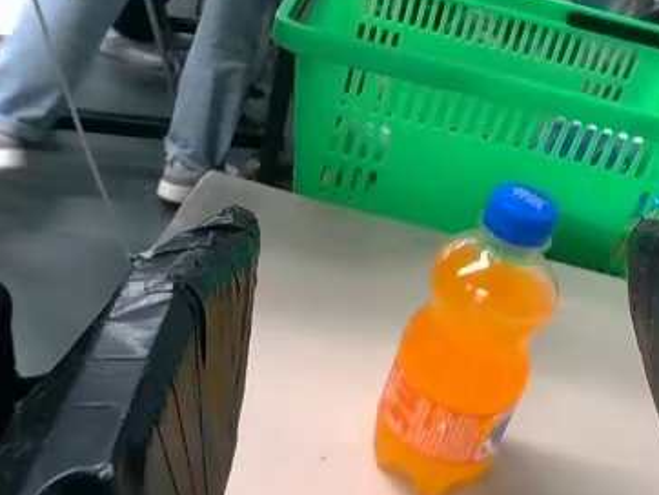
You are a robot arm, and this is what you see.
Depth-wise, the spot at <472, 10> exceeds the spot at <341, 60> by 0.21 m.
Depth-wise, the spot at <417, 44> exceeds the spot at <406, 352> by 0.42 m.
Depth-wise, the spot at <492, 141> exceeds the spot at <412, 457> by 0.20 m.
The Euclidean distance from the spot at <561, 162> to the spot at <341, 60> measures 0.18 m.
